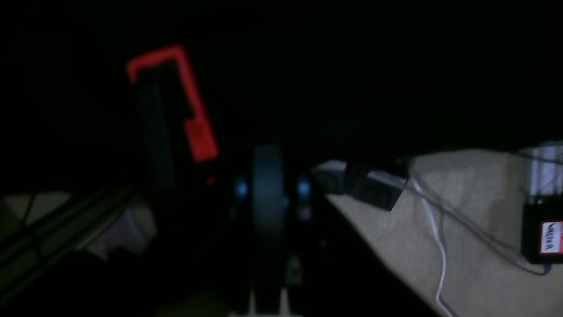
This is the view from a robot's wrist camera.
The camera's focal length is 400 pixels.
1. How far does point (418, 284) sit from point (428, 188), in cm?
27.0 centimeters
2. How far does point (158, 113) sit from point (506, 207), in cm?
99.4 centimeters
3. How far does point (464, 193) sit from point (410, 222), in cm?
14.3 centimeters
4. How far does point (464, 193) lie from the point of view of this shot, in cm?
96.9 centimeters
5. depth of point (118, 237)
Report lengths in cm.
104.6 centimeters
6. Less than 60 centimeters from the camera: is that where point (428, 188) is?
no
